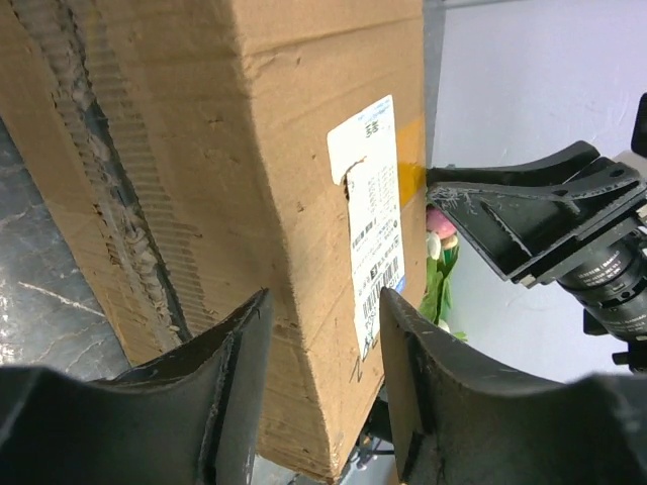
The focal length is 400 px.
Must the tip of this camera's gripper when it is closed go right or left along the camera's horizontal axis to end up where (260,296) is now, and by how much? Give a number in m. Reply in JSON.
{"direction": "left", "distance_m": 0.021}

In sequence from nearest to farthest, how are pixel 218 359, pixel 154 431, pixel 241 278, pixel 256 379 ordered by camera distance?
pixel 154 431, pixel 218 359, pixel 256 379, pixel 241 278

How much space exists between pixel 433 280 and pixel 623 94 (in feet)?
1.586

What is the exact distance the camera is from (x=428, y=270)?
64.6cm

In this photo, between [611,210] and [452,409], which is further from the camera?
[611,210]

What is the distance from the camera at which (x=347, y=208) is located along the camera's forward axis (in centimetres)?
18.7

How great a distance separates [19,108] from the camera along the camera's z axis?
0.574ft

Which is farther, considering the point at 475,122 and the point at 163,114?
the point at 475,122

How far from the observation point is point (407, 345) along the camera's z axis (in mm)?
93

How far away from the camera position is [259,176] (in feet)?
0.430

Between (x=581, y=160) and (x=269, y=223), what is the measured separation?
247 mm

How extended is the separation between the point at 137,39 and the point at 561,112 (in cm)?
81.6

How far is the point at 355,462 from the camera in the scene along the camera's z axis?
2.270 ft

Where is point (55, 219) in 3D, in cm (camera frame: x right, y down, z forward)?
(-15.0, -1.3, 21.4)

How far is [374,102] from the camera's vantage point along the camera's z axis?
0.654 feet

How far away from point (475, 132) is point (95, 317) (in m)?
0.778

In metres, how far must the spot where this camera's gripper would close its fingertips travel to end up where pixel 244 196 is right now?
0.046

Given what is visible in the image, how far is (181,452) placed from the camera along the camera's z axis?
0.199 feet

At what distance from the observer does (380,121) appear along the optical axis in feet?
0.685

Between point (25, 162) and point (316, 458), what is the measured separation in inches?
8.38

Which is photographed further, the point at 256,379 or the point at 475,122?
the point at 475,122

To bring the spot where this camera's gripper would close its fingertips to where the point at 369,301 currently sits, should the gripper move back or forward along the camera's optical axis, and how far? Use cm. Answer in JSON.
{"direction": "forward", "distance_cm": 7.7}

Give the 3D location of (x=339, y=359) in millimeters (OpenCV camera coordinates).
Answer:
(5, 58, 198)

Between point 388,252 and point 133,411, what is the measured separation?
0.680ft

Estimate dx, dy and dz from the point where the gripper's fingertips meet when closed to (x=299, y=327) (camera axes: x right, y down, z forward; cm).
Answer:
(-1.0, 1.5, 1.3)

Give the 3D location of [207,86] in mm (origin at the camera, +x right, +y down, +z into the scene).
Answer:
(-38, -49, 122)

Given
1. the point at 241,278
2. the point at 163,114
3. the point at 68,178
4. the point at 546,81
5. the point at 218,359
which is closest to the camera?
the point at 218,359
